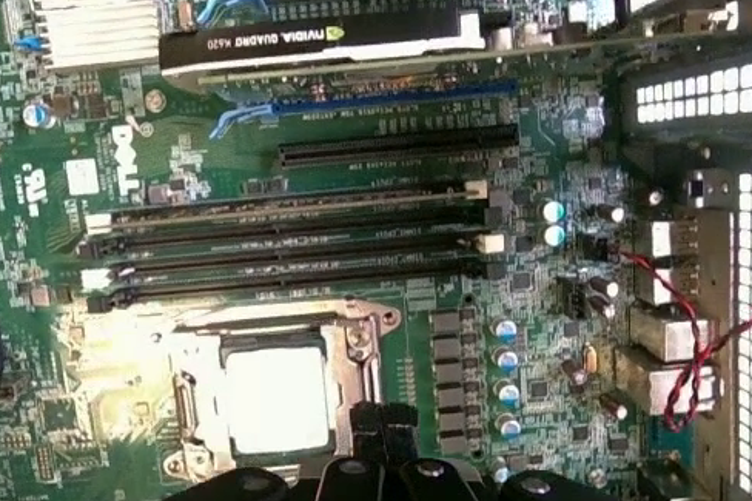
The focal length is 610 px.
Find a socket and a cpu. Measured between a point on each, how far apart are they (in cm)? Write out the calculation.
Socket: pixel (281, 330), depth ≈ 24.2 cm
Cpu: pixel (276, 395), depth ≈ 24.1 cm
Difference in the image plane ≈ 2.6 cm
Depth difference = 24.2 - 24.1 = 0.1 cm
Distance = sqrt(difference in the image plane^2 + depth difference^2) = sqrt(2.6^2 + 0.1^2) = 2.6 cm
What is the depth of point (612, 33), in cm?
22.9
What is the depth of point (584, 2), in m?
0.227
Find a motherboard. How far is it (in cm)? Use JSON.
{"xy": [120, 174], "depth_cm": 23.8}
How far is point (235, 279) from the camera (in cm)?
24.1
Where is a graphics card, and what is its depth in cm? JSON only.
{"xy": [321, 39], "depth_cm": 16.2}
